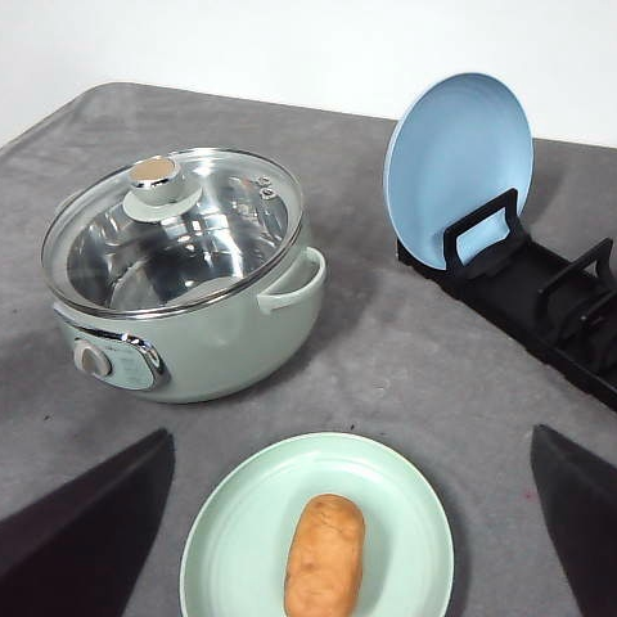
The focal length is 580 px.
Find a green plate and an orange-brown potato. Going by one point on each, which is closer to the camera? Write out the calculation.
Green plate: at (234, 558), depth: about 44.8 cm
Orange-brown potato: at (323, 577), depth: about 39.7 cm
Depths: 39.7 < 44.8
Answer: orange-brown potato
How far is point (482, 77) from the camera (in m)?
0.581
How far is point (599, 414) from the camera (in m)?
0.513
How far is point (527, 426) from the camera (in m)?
0.512
